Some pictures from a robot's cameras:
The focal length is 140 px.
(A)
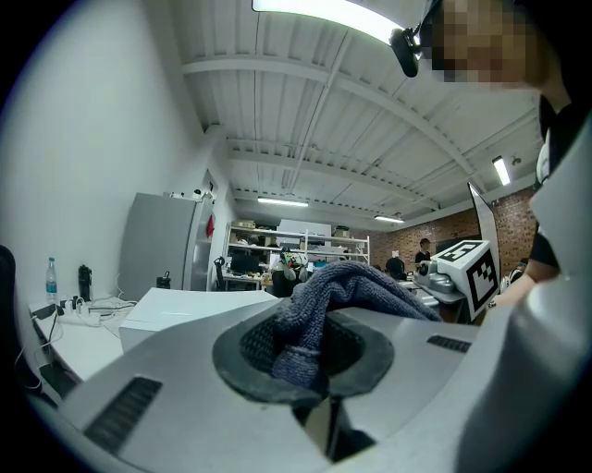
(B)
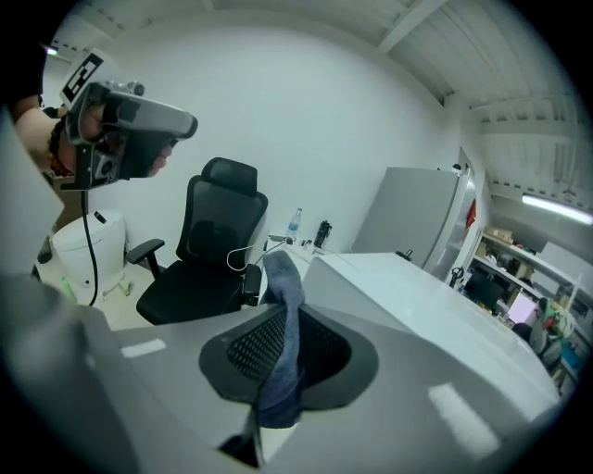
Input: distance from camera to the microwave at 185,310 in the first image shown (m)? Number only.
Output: 0.27
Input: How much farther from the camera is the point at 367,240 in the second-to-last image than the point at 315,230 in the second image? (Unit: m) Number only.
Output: 2.92
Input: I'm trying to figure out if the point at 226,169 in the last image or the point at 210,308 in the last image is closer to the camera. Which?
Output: point at 210,308 in the last image
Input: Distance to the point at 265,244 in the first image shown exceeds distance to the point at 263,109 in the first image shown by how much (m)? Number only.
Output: 2.27
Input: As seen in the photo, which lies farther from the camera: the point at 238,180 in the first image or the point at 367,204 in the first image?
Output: point at 367,204 in the first image
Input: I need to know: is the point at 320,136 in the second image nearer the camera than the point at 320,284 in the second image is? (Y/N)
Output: N
